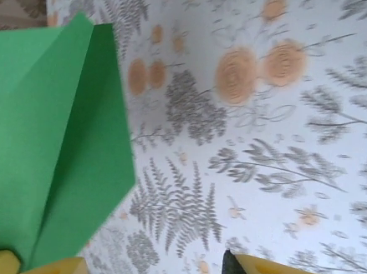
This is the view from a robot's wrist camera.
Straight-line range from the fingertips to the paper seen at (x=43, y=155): 102 millimetres.
